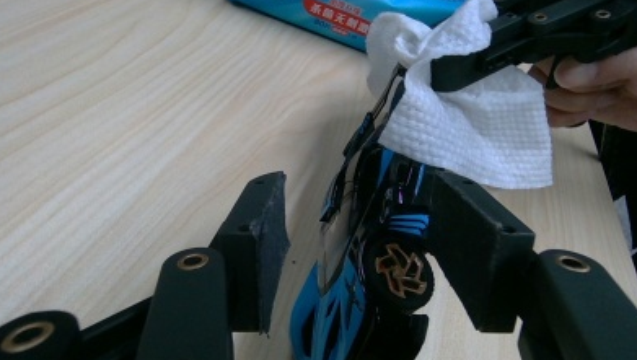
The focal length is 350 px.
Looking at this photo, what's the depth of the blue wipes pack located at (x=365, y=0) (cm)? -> It's 25.2 centimetres away.
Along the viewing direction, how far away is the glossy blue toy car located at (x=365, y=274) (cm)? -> The camera is 8.5 centimetres from the glossy blue toy car located at (x=365, y=274).
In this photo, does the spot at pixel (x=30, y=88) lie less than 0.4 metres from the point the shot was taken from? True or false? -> True.
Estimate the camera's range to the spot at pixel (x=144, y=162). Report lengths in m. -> 0.172 metres from the camera.
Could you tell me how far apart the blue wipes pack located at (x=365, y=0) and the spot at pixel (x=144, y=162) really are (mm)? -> The distance is about 188 millimetres.
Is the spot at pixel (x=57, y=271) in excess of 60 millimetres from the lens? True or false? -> True.
